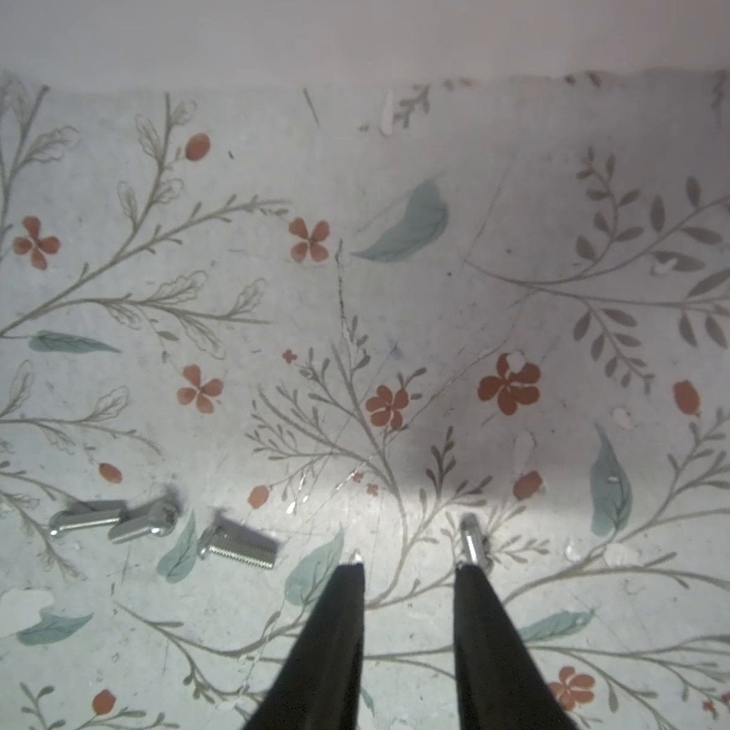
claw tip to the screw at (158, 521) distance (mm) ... 85
